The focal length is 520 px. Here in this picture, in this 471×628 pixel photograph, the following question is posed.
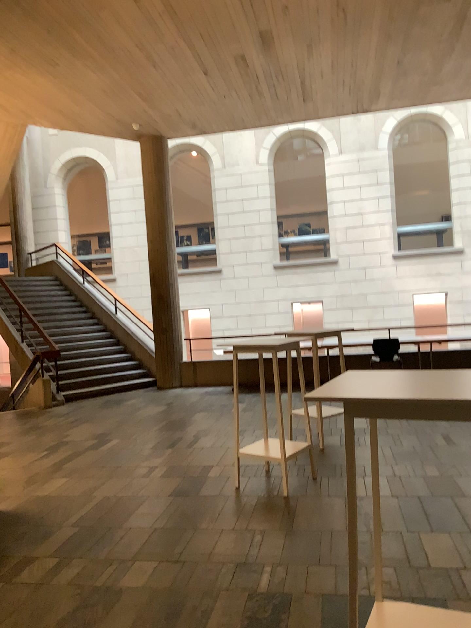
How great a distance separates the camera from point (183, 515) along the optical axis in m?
3.70

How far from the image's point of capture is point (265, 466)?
4613mm

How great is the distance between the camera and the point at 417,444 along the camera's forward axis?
4961 millimetres

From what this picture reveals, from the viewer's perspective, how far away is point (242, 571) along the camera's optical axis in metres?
2.87

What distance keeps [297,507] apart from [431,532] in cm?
91

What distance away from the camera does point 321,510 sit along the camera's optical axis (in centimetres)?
362

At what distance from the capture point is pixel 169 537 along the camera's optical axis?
336cm

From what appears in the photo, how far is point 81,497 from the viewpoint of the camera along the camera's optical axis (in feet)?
13.7

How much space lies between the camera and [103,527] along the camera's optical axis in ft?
11.8

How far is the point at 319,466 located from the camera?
181 inches

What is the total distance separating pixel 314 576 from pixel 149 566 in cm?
94

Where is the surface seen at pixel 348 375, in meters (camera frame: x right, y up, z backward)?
(0.41, -0.23, -1.92)

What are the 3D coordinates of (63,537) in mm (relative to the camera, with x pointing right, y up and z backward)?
(-1143, -1490, -3465)

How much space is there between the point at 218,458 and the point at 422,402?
12.2ft

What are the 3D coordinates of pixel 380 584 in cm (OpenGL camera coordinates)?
(72, -135, -261)
